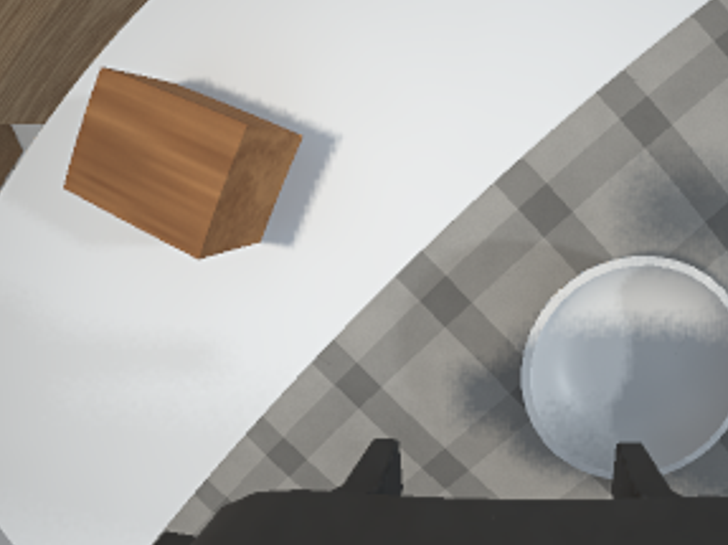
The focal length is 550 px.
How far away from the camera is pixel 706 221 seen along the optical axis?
0.17m

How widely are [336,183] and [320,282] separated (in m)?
0.04

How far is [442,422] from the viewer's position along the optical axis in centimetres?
21.1

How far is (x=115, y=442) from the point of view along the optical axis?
25.9cm

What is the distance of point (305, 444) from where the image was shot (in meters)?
0.23

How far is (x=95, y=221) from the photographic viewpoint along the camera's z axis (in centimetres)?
24.0

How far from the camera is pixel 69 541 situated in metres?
0.29

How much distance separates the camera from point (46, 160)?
24.4cm

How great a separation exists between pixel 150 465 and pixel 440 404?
15.2cm

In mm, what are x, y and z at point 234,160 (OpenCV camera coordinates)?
(-41, -34, 167)

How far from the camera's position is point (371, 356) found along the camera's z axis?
215 millimetres

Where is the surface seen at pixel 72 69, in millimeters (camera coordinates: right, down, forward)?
(-364, -249, 591)

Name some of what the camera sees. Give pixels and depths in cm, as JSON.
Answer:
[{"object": "block", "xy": [178, 163], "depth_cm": 17.1}, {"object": "bowl", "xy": [635, 363], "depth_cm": 18.4}]
